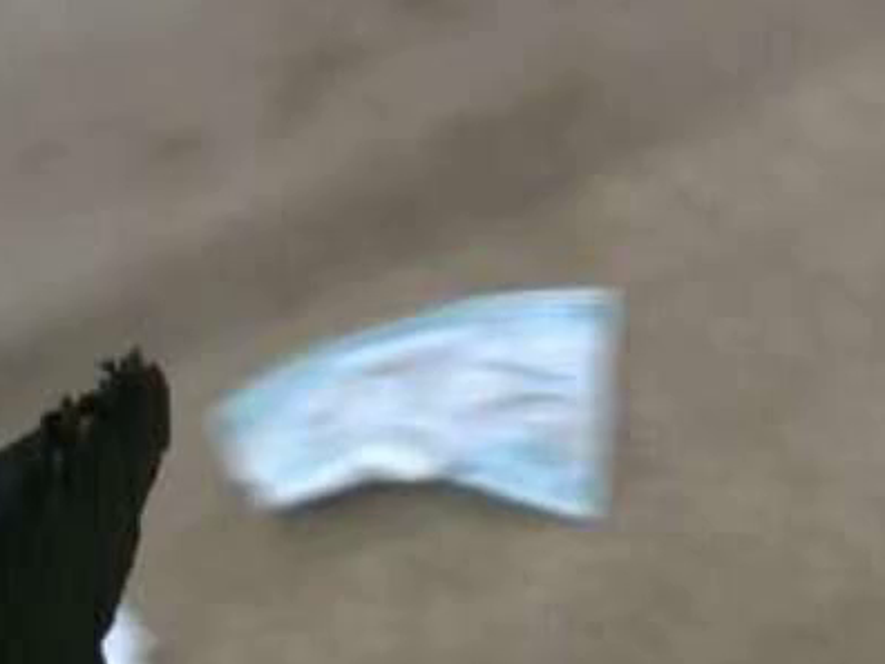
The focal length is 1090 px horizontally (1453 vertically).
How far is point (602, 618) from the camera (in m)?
0.40
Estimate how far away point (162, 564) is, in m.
0.43
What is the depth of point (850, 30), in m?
0.56
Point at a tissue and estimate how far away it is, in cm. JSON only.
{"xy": [436, 396], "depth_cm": 44.3}
